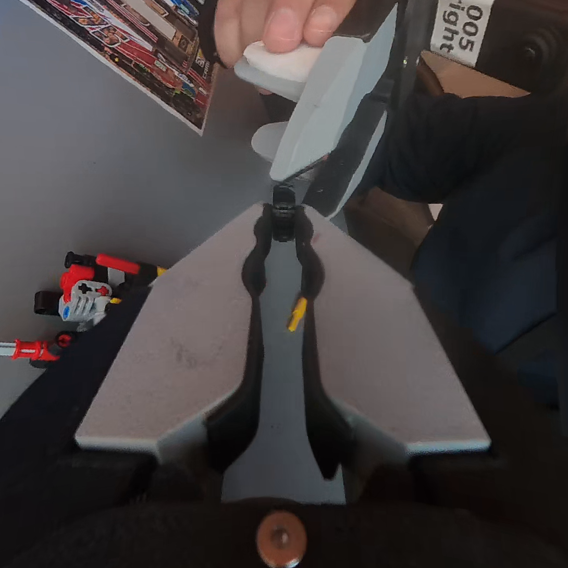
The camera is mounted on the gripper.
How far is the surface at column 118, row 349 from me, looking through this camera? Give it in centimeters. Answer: Approximately 8.1 cm.
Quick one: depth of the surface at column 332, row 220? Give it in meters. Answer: It's roughly 0.416 m from the lens.
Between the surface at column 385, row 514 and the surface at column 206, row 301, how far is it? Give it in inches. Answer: Looks like 2.1 in.
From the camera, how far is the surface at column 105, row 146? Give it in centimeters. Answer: The depth is 24.2 cm.
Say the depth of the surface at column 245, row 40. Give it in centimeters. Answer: Somewhere near 21.0 cm.
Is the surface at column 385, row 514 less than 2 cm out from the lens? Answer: nope
